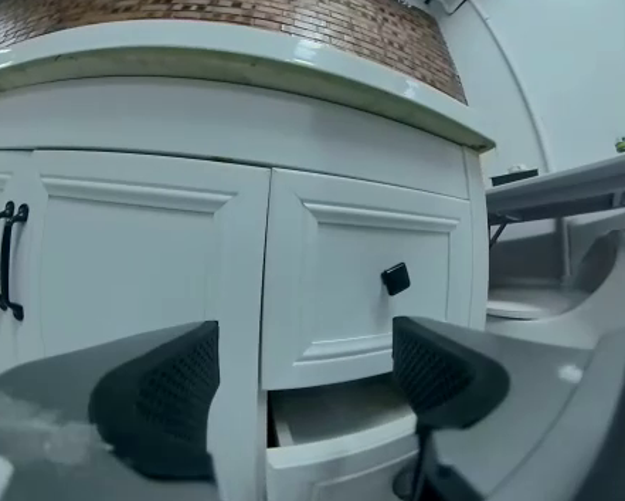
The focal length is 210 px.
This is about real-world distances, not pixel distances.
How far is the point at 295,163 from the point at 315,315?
149mm

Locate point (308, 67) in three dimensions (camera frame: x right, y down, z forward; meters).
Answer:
(-0.002, -0.176, 0.161)

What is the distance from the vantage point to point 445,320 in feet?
0.86

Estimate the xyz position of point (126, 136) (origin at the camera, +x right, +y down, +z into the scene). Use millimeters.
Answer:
(-180, -102, 144)

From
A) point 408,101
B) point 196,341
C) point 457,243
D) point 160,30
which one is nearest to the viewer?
point 196,341

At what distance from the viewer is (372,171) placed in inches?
8.82

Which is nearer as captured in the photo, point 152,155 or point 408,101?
point 152,155

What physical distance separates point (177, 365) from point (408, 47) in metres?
1.49

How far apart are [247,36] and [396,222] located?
252mm

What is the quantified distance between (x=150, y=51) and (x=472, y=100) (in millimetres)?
1513

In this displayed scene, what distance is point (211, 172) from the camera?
0.17m

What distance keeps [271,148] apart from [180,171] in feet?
0.29

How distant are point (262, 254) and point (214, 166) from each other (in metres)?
0.09

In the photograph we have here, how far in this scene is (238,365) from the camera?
186 mm

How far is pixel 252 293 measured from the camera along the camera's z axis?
0.619 ft

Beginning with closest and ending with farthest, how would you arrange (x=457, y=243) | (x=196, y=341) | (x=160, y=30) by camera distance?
(x=196, y=341) → (x=160, y=30) → (x=457, y=243)

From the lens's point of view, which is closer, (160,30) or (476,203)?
(160,30)

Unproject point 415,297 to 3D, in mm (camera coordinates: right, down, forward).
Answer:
(121, 58, 244)

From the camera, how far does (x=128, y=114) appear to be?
0.464ft

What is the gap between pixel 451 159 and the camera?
267mm

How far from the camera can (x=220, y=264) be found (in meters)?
0.18

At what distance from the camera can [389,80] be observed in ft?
0.62

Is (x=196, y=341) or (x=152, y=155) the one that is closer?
(x=196, y=341)
